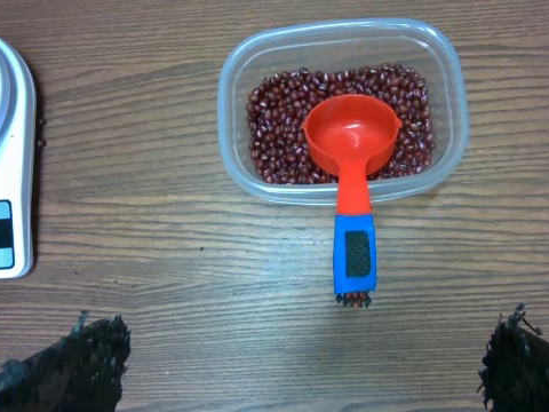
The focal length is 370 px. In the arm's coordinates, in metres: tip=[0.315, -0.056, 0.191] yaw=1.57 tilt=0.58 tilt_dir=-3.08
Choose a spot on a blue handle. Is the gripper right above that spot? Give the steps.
Blue handle: pixel (353, 255)
Spot straight below the gripper: (322, 286)
Offset right in the picture ≈ 0.018 m
Offset up in the picture ≈ 0.023 m
Picture right, in the arm's axes = (cos(yaw), sin(yaw)) = (cos(1.57), sin(1.57)) = (0.001, 1.000)
Picture up, in the arm's axes = (-sin(yaw), cos(yaw)) = (-1.000, 0.001)
Move = offset right * picture right + offset up * picture up = 0.018 * (0.001, 1.000) + 0.023 * (-1.000, 0.001) = (-0.023, 0.018) m
Goal = tip + move = (0.315, -0.056) + (-0.023, 0.018) = (0.292, -0.038) m
Length of the move = sqrt((-0.023)^2 + 0.018^2) = 0.029 m
Lined up (within 0.02 m)? 0.029 >= 0.02, so no
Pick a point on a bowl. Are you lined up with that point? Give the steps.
Bowl: pixel (328, 46)
Spot straight below the gripper: (322, 286)
Offset right in the picture ≈ 0.005 m
Offset up in the picture ≈ 0.166 m
Picture right, in the arm's axes = (cos(yaw), sin(yaw)) = (cos(1.57), sin(1.57)) = (0.001, 1.000)
Picture up, in the arm's axes = (-sin(yaw), cos(yaw)) = (-1.000, 0.001)
Move = offset right * picture right + offset up * picture up = 0.005 * (0.001, 1.000) + 0.166 * (-1.000, 0.001) = (-0.166, 0.005) m
Goal = tip + move = (0.315, -0.056) + (-0.166, 0.005) = (0.149, -0.051) m
Length of the move = sqrt((-0.166)^2 + 0.005^2) = 0.166 m
Lined up (within 0.02 m)? 0.166 >= 0.02, so no
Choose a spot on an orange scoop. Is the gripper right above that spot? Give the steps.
Orange scoop: pixel (351, 125)
Spot straight below the gripper: (322, 286)
Offset right in the picture ≈ 0.022 m
Offset up in the picture ≈ 0.122 m
Picture right, in the arm's axes = (cos(yaw), sin(yaw)) = (cos(1.57), sin(1.57)) = (0.001, 1.000)
Picture up, in the arm's axes = (-sin(yaw), cos(yaw)) = (-1.000, 0.001)
Move = offset right * picture right + offset up * picture up = 0.022 * (0.001, 1.000) + 0.122 * (-1.000, 0.001) = (-0.122, 0.022) m
Goal = tip + move = (0.315, -0.056) + (-0.122, 0.022) = (0.193, -0.034) m
Length of the move = sqrt((-0.122)^2 + 0.022^2) = 0.124 m
Lined up (within 0.02 m)? 0.124 >= 0.02, so no
